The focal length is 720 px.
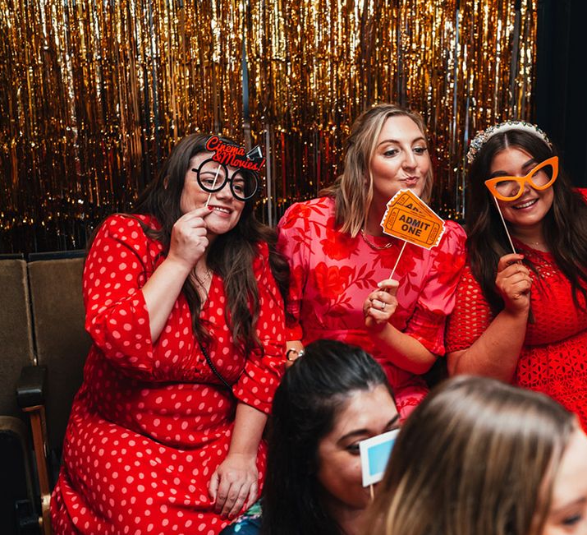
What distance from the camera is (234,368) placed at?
75.4 inches

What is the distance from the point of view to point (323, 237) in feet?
6.87

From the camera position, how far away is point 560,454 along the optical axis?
712mm

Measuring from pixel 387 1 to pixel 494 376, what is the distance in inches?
62.1

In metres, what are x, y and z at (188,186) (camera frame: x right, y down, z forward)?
(-0.28, -0.22, 1.94)

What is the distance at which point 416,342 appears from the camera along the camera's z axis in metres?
2.00

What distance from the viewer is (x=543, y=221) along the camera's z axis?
6.61 ft

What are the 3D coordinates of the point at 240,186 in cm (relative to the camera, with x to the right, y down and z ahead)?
(-15, -22, 197)

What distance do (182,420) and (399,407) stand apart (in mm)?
596

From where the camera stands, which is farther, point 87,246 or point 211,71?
point 211,71

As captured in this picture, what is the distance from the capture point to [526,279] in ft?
5.98

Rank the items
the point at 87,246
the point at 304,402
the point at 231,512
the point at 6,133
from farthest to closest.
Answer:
the point at 6,133, the point at 87,246, the point at 231,512, the point at 304,402

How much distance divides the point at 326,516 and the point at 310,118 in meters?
1.86

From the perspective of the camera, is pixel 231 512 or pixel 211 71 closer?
pixel 231 512

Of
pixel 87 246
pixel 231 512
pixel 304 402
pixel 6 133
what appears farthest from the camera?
pixel 6 133

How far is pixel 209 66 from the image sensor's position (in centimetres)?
264

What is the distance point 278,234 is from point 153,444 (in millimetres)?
717

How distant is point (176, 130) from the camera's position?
266cm

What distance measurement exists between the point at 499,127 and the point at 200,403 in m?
1.12

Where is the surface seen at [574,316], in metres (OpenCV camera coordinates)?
(0.74, 0.13, 1.89)

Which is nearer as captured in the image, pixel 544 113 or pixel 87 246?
pixel 87 246

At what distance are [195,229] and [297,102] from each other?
1.10 m

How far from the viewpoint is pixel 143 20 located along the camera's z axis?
257cm
